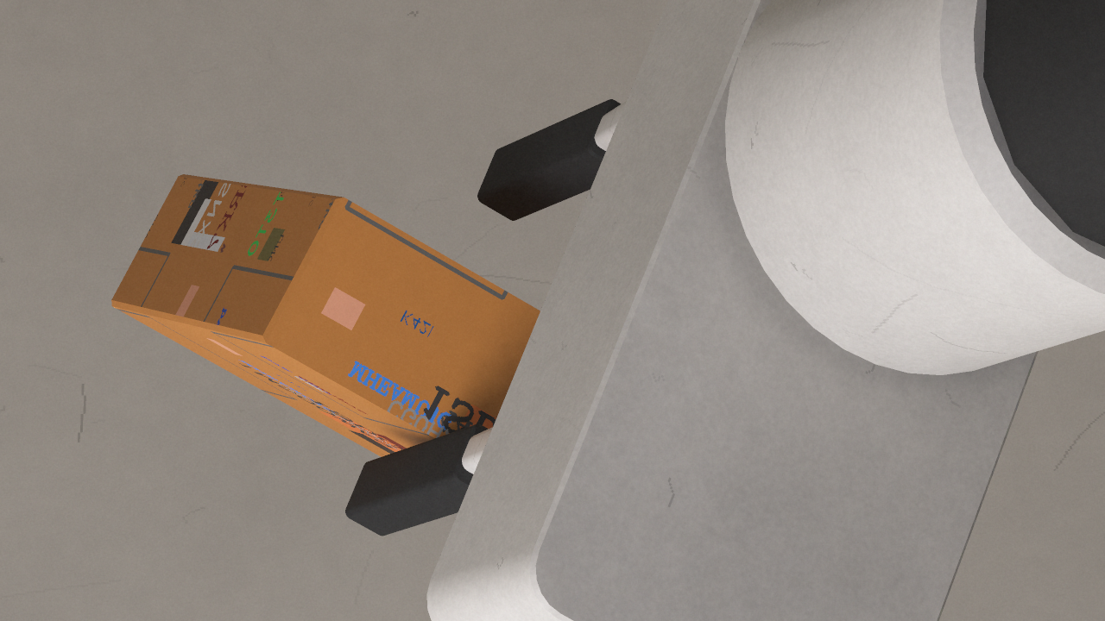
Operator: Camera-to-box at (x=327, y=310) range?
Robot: 77.8 cm.
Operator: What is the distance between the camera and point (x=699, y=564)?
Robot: 66.7 cm.
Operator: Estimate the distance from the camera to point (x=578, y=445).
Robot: 66.2 cm.
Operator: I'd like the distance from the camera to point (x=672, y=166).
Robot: 68.2 cm.
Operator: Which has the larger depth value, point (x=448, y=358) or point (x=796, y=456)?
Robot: Point (x=448, y=358).
